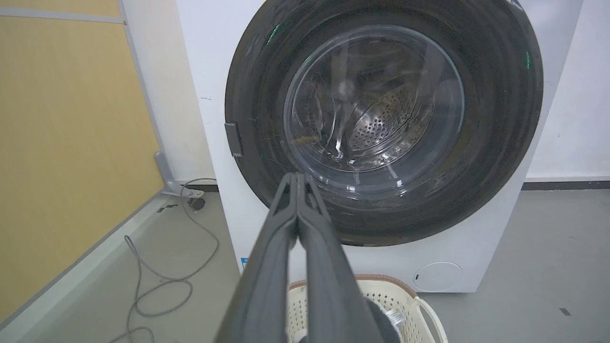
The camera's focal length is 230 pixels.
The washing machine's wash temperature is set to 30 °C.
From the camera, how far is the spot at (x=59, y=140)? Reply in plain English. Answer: Estimated at 66.1 centimetres.
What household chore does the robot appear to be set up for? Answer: Doing laundry
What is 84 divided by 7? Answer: 12
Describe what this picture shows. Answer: A gripper points toward a white front-loading washing machine with a dark round door, with a light-coloured basket on the grey floor in front of it and a grey cable lying to the left.
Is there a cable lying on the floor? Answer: Yes, a grey one
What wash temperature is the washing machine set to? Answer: The washing machine is set to 30 °C.
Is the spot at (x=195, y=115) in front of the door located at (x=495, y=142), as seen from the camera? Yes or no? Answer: No
